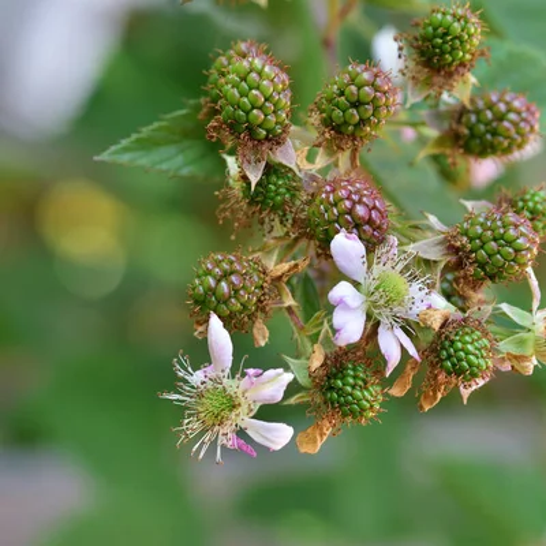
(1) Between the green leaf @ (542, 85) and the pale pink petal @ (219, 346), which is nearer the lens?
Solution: The pale pink petal.
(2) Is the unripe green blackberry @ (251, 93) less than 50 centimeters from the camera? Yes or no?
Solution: Yes.
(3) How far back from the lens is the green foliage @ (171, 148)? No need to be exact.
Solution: ~23 centimeters.
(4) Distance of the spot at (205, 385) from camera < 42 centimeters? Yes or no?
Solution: Yes.
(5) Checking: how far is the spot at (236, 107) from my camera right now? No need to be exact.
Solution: ~21 centimeters.
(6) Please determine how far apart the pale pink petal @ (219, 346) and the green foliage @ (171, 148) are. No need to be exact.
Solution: ~5 centimeters.
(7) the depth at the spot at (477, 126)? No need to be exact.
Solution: ~23 centimeters.
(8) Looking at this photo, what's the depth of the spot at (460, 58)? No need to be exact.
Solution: ~22 centimeters.
